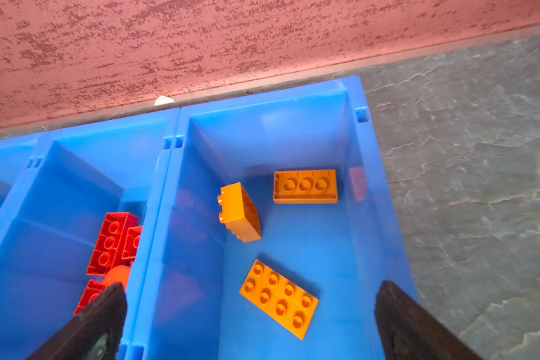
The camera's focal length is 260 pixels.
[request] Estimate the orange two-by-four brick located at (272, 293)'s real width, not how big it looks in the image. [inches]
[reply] 1.3 in
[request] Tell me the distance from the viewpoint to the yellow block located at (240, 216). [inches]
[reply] It's about 8.4 in away.
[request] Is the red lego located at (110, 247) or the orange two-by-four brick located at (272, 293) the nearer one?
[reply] It looks like the orange two-by-four brick is nearer.
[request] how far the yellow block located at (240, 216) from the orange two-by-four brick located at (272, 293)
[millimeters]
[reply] About 73 mm, straight-line.
